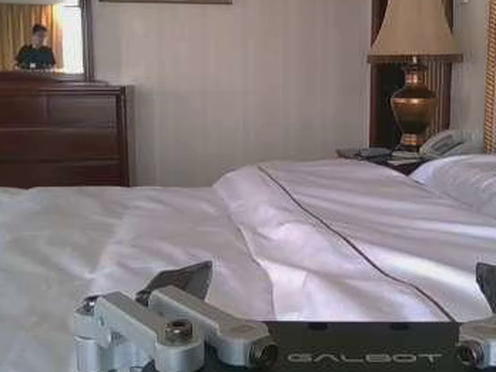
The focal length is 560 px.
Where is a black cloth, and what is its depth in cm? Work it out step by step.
Position in the image: (32, 59)
Edge pixels: (16, 57), (53, 57)
Size in pixels = 53 - 16 = 37 px
Actual size ≈ 20.7 cm
Depth = focal length × actual size / size in pixels = 560 × 20.7 / 37 = 313.3 cm
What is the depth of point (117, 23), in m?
3.391
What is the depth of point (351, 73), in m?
3.758
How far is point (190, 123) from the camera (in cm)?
355.9
